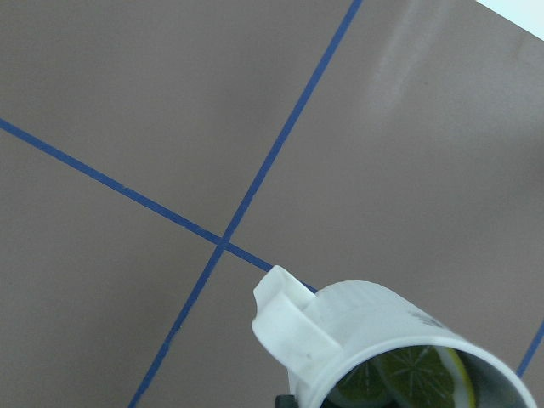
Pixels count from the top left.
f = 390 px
pixel 243,60 depth value ... 47.4 centimeters
pixel 293,348 to pixel 272,31 dist ... 42.4 centimeters
pixel 224,355 farther than pixel 293,348 by ... 34.4 centimeters
pixel 224,355 distance from pixel 132,274 ... 14.9 centimeters
